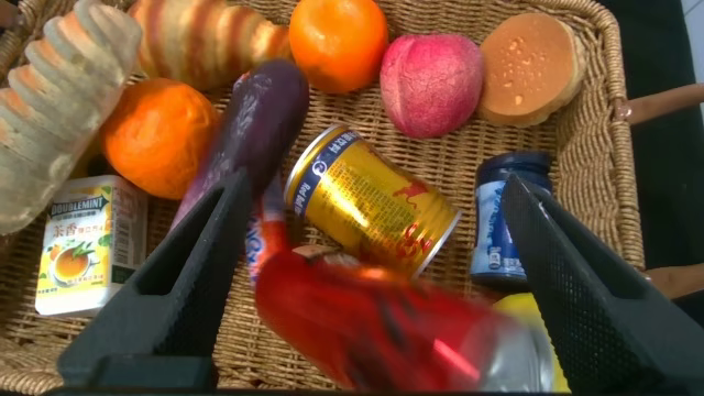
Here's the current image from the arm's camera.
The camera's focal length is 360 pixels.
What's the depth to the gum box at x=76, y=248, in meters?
0.203 meters
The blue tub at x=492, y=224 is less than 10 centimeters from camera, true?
no
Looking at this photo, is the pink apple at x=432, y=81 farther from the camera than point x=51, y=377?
yes
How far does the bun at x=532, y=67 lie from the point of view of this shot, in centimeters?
24.1 centimeters
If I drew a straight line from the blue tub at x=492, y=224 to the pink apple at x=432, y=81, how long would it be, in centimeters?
9.6 centimeters
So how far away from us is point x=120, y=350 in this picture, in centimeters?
7.1 centimeters
